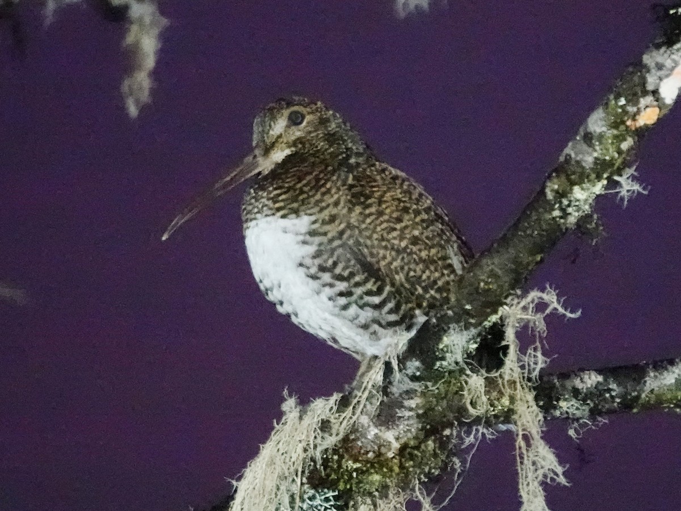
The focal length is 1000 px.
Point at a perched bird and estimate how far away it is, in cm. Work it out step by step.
Location: (340, 231)
Endpoints: (255, 119), (419, 323)
Size in the image = √((419 - 255)² + (323 - 119)²) = 262 px
Actual size ≈ 15.8 cm
Depth = focal length × actual size / size in the image = 1000 × 15.8 / 262 = 60.3 cm
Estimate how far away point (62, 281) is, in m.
0.780
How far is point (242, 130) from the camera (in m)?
0.762
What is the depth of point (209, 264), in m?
0.783
